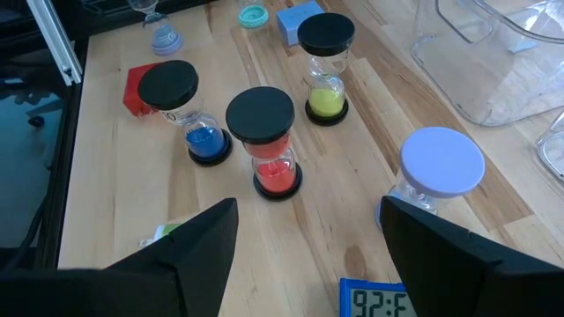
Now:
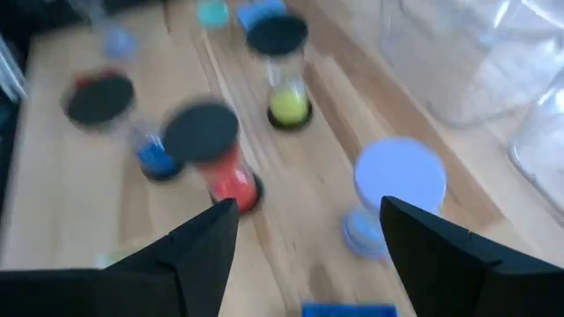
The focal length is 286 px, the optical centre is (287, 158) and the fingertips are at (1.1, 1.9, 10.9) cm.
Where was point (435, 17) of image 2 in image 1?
[469, 22]
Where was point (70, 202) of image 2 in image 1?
[124, 182]
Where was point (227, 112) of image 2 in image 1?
[284, 99]
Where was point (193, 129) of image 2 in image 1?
[254, 112]
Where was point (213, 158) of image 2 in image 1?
[268, 140]
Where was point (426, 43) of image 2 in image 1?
[460, 47]
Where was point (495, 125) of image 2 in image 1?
[524, 126]
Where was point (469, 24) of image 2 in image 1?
[502, 30]
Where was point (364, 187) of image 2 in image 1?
[410, 167]
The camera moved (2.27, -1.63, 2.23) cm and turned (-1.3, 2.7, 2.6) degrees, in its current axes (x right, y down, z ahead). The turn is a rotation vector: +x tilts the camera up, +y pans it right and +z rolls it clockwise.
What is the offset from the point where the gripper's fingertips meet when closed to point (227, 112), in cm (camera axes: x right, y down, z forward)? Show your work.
Match in image 1: (284, 99)
Lens distortion: small
Without the rotation = (284, 99) rotated by (1.3, -2.7, -2.6) degrees = (268, 93)
Shift in x = 268 - 227 = 41 px
Pixels from centre = 268 - 287 = -19 px
Depth = (focal length * move right - pixels from centre * move ahead) / shift = (286 * 2.27 - (-19) * 2.23) / 41 = (649.22 - (-42.37)) / 41 = 691.59 / 41 = 16.9 cm
Right of the camera = (x - centre x) * depth / focal length = (227 - 287) * 16.9 / 286 = -3.5 cm
Down from the camera = (y - centre y) * depth / focal length = (112 - 158) * 16.9 / 286 = -2.7 cm
From the fingertips = (right, down, depth) - fingertips = (-3.5, -2.7, 16.9) - (1.1, 1.9, 10.9) = (-4.6, -4.6, 6.0) cm
If I closed now, would that point be between the fingertips? no
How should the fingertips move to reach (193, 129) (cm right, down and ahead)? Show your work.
Match in image 1: (254, 112)
Lens distortion: small
Without the rotation = (254, 112) rotated by (1.3, -2.7, -2.6) degrees = (238, 107)
Shift in x = 238 - 193 = 45 px
Pixels from centre = 238 - 287 = -49 px
Depth = (focal length * move right - pixels from centre * move ahead) / shift = (286 * 2.27 - (-49) * 2.23) / 45 = (649.22 - (-109.27)) / 45 = 758.49 / 45 = 16.9 cm
Right of the camera = (x - centre x) * depth / focal length = (193 - 287) * 16.9 / 286 = -5.6 cm
Down from the camera = (y - centre y) * depth / focal length = (129 - 158) * 16.9 / 286 = -1.7 cm
From the fingertips = (right, down, depth) - fingertips = (-5.6, -1.7, 16.9) - (1.1, 1.9, 10.9) = (-6.7, -3.6, 6.0) cm
If I closed now, would that point be between the fingertips? no
